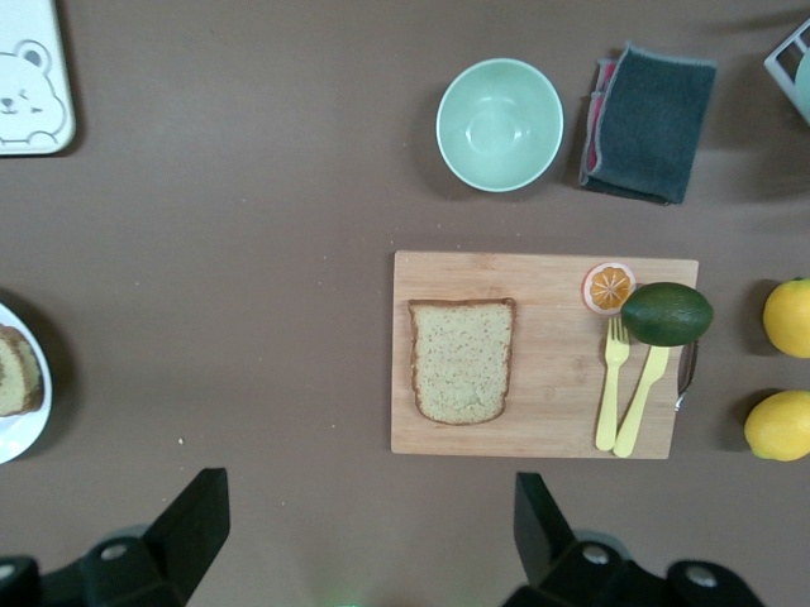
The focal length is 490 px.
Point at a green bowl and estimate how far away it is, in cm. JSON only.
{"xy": [499, 120], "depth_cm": 49.5}
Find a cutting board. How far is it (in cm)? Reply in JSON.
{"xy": [547, 420], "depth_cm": 56.7}
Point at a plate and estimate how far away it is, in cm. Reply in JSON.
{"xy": [23, 429], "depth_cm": 55.6}
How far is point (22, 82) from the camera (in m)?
0.51
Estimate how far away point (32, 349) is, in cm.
53.5
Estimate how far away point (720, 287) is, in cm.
54.1
